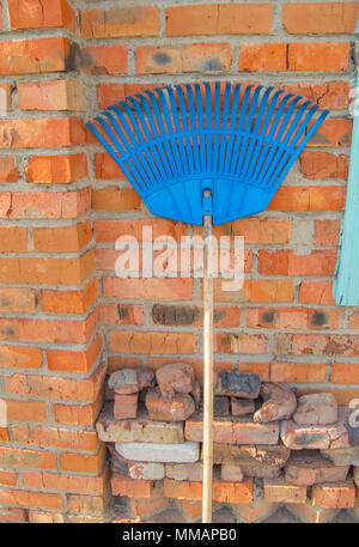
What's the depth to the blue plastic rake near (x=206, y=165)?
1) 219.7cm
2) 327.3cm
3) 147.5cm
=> 3
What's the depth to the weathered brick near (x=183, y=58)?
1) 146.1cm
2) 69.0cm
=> 1
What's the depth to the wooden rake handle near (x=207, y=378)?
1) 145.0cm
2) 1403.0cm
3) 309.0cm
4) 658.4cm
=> 1
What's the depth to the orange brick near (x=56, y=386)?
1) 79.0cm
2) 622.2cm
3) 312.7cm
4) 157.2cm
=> 4
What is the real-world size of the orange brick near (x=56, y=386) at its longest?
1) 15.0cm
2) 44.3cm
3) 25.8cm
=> 3
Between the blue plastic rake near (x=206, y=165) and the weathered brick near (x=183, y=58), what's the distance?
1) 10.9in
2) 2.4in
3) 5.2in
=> 1
